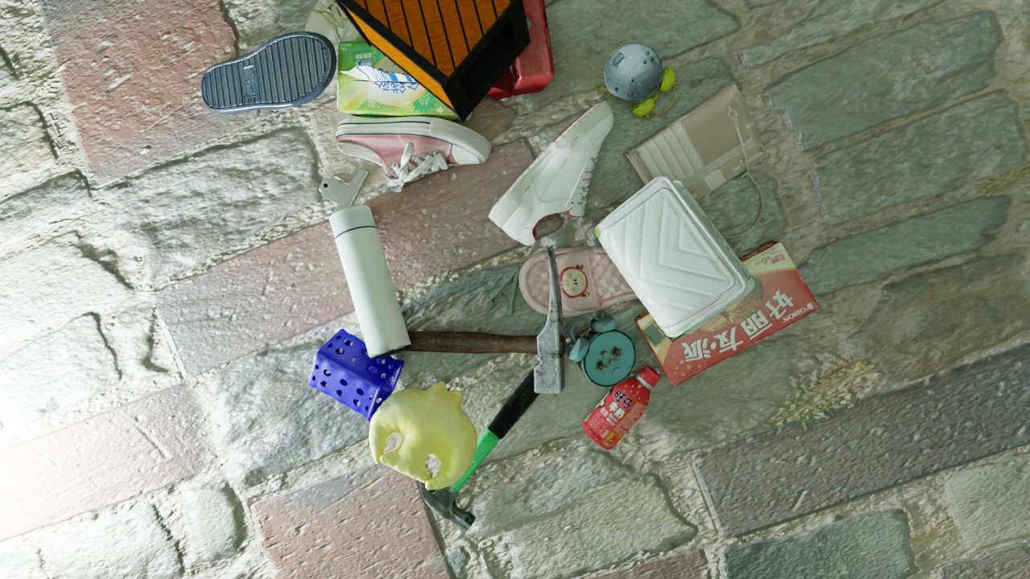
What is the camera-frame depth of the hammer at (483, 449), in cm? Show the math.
Edges: (538, 393), (426, 505)
Real span parallel to the image plane ≈ 25.0 cm
Span in the image = sqrt((538 - 426)^2 + (505 - 393)^2) = 158 px
Focal length ≈ 740 px
Distance = focal length * real span / span in the image = 740 * 25.0 / 158 = 117.1 cm
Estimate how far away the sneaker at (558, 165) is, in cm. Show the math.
Edges: (613, 115), (503, 232)
Real span parallel to the image plane ≈ 23.5 cm
Span in the image = sqrt((613 - 503)^2 + (232 - 115)^2) = 161 px
Distance = focal length * real span / span in the image = 740 * 23.5 / 161 = 108.0 cm
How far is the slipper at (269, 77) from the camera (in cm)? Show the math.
Edges: (207, 106), (335, 50)
Real span parallel to the image plane ≈ 21.4 cm
Span in the image = sqrt((335 - 207)^2 + (106 - 50)^2) = 140 px
Distance = focal length * real span / span in the image = 740 * 21.4 / 140 = 113.1 cm
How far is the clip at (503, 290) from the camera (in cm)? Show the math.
Edges: (518, 267), (509, 314)
Real span parallel to the image plane ≈ 7.5 cm
Span in the image = sqrt((518 - 509)^2 + (314 - 267)^2) = 48 px
Distance = focal length * real span / span in the image = 740 * 7.5 / 48 = 115.6 cm
